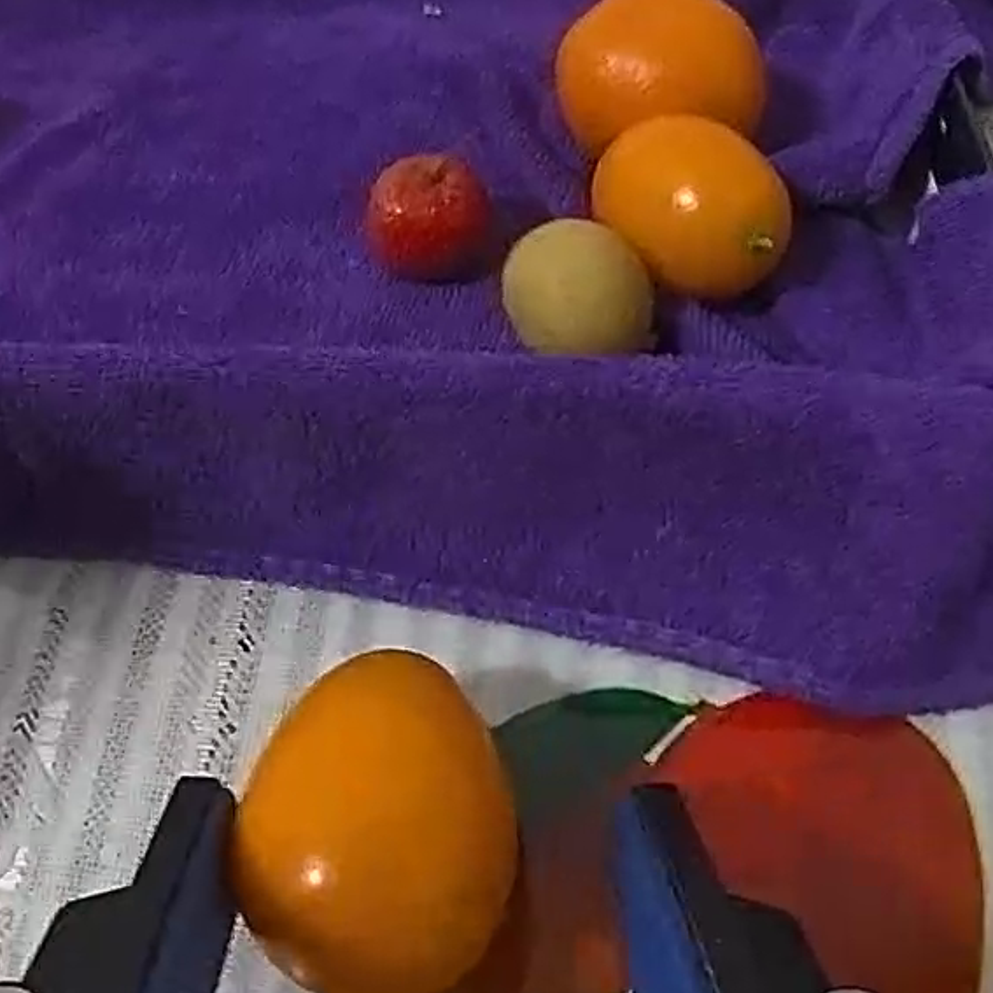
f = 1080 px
**Question:** How wide does the orange fruit at (x=375, y=827) measure, in millimeters?
**Answer:** ~32 millimetres

**Question:** need distance the orange fruit at (x=375, y=827) to the green-brown fruit at (x=577, y=288)
Answer in millimeters.
**Answer:** ~92 millimetres

**Question:** How wide is the small red fruit at (x=428, y=214) from the gripper's point of view, in millimeters?
**Answer:** ~23 millimetres

**Question:** Work out which of the green-brown fruit at (x=577, y=288) and the orange fruit at (x=375, y=827) is closer to the camera.
**Answer:** the orange fruit

